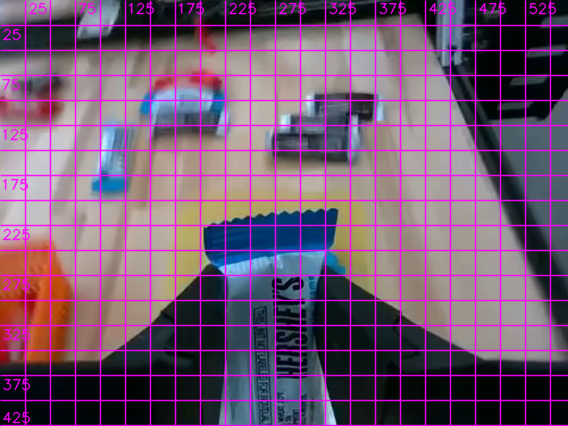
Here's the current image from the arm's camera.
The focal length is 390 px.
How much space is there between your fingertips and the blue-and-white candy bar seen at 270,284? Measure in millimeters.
14 millimetres
